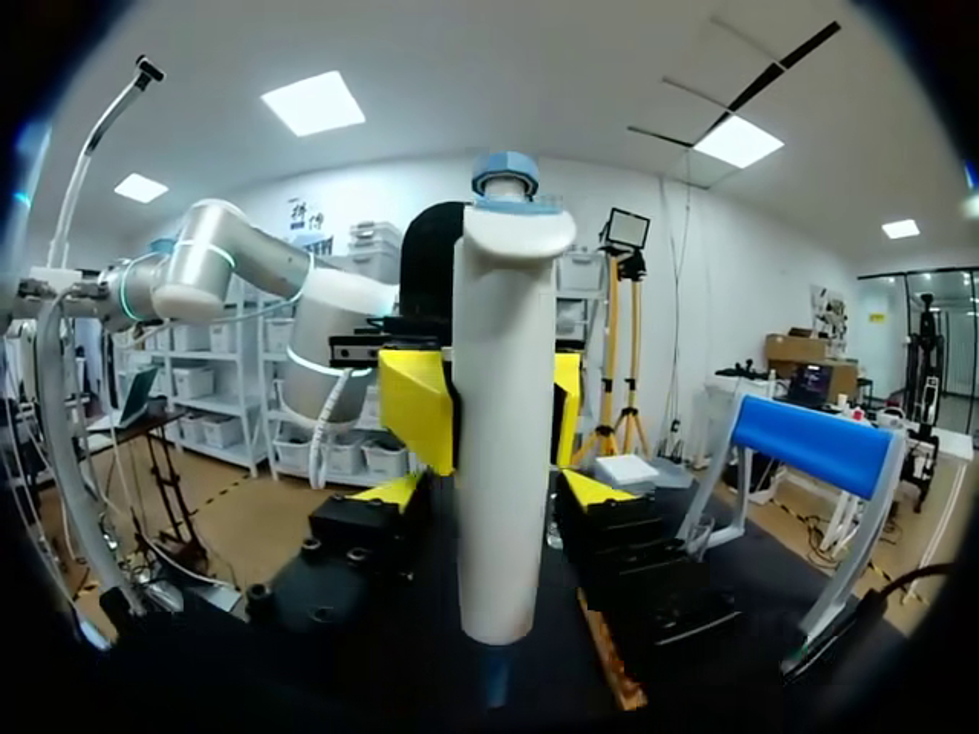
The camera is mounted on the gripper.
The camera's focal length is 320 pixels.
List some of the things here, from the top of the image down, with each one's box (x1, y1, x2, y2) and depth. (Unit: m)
white storage bin: [349, 222, 402, 251], 1.823 m
white storage shelf: [259, 222, 401, 486], 1.828 m
white storage bin: [346, 246, 401, 284], 1.842 m
white storage bin: [557, 251, 603, 292], 1.876 m
yellow tripod: [571, 251, 650, 466], 1.965 m
white storage bin: [265, 318, 292, 353], 1.845 m
white storage bin: [210, 324, 237, 353], 1.795 m
white storage bin: [356, 384, 382, 430], 1.892 m
white storage bin: [272, 422, 311, 473], 1.823 m
white storage bin: [327, 433, 364, 476], 1.917 m
white storage bin: [363, 437, 408, 479], 1.921 m

